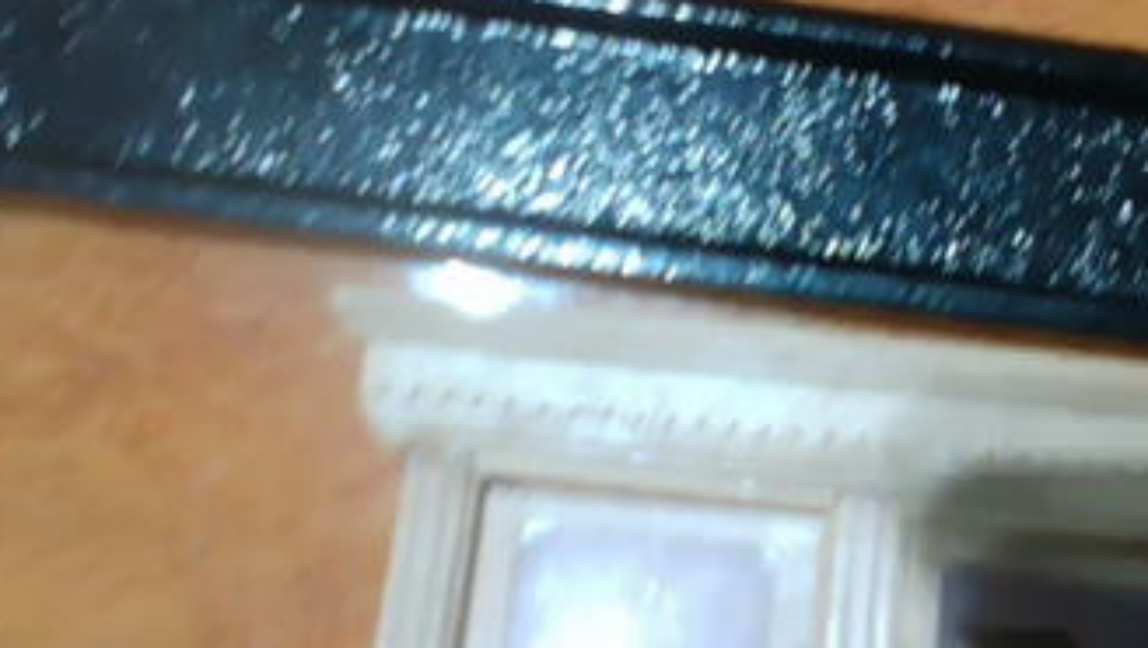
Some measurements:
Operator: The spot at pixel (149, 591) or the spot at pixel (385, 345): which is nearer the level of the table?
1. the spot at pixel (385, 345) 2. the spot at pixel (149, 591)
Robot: 2
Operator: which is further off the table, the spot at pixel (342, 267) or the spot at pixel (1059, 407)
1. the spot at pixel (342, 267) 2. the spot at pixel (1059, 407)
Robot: 2
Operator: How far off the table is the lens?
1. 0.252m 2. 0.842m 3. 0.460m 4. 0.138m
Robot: 1
